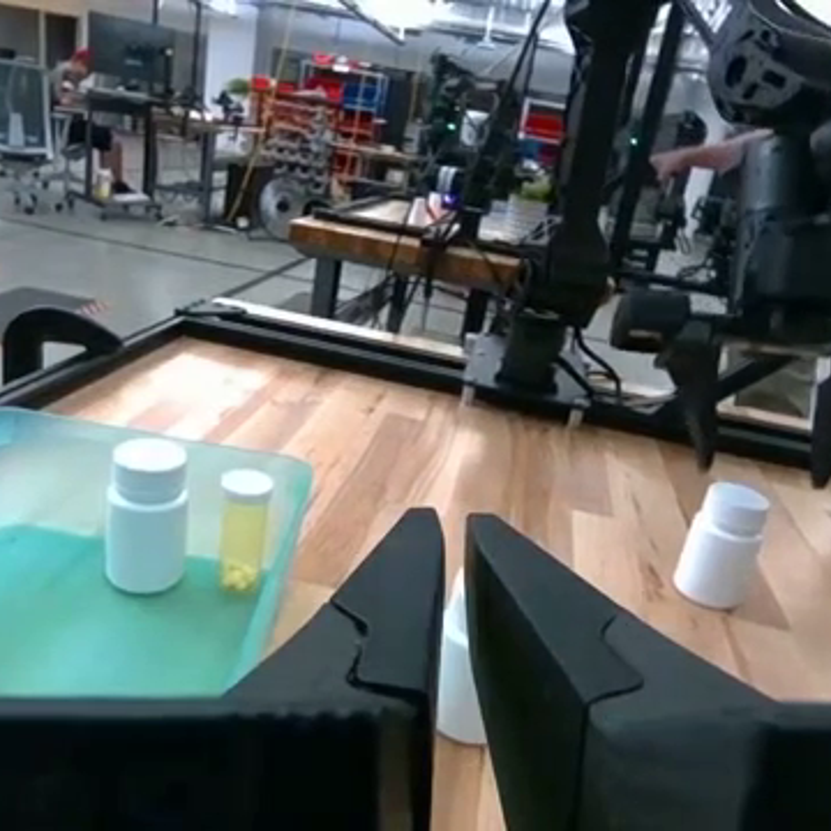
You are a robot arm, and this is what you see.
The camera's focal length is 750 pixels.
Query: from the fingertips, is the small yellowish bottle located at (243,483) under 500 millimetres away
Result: yes
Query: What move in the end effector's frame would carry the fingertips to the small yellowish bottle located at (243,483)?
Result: left: 86 millimetres / down: 104 millimetres / forward: 251 millimetres
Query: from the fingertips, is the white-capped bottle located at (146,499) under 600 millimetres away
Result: yes
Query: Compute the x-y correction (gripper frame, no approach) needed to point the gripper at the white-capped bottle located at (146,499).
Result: left: 131 millimetres / down: 104 millimetres
